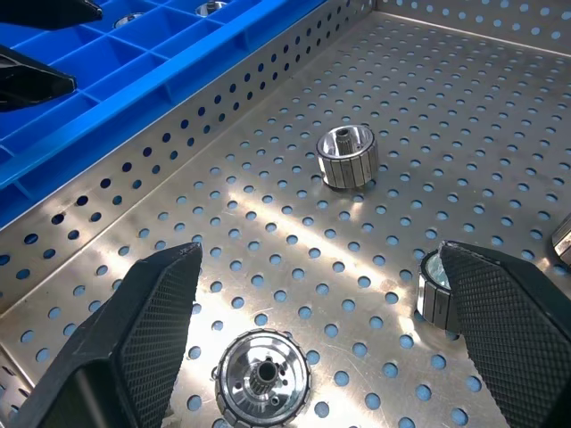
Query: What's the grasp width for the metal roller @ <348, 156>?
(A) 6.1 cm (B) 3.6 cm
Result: B
